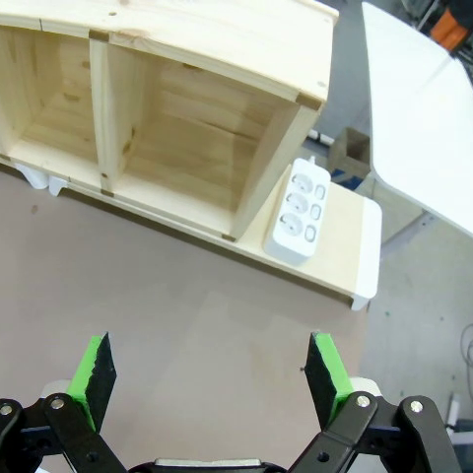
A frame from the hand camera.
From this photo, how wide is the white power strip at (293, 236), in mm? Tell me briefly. Close to 74 millimetres.
